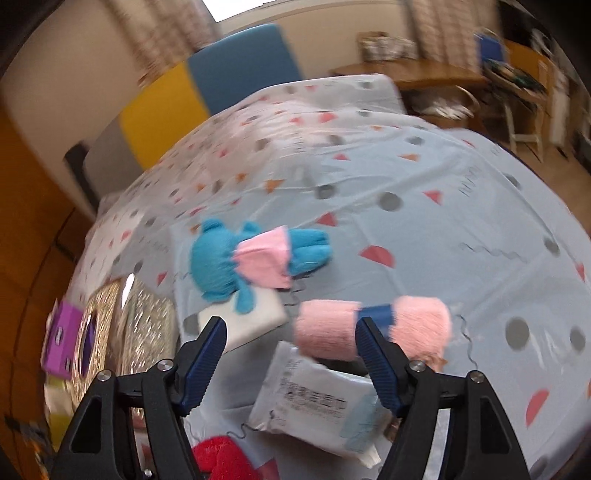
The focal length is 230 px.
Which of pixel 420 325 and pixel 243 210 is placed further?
pixel 243 210

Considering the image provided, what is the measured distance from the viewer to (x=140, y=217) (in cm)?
52.1

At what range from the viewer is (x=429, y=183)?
25.2 centimetres

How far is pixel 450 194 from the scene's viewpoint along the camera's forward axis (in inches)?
9.05

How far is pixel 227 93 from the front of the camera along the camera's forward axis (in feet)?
2.128

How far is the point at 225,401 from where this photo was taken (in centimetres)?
18.8

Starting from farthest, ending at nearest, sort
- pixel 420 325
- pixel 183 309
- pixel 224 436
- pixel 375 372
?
pixel 183 309
pixel 224 436
pixel 420 325
pixel 375 372

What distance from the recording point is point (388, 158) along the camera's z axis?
1.003 feet

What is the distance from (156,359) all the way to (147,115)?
37.00 inches

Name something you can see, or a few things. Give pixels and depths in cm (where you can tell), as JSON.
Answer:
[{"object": "pink towel", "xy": [329, 332], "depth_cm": 16.5}, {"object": "purple box", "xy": [61, 340]}]

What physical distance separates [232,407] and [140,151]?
3.322 ft

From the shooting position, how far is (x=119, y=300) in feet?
0.616

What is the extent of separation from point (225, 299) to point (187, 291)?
3.71 inches

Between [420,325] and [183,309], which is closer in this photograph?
[420,325]

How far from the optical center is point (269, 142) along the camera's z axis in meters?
0.363

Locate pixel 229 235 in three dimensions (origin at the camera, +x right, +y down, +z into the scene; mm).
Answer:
(-65, -24, 237)

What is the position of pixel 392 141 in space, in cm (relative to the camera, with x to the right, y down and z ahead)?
(18.0, -20.5, 33.1)

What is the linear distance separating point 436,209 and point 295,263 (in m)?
0.181
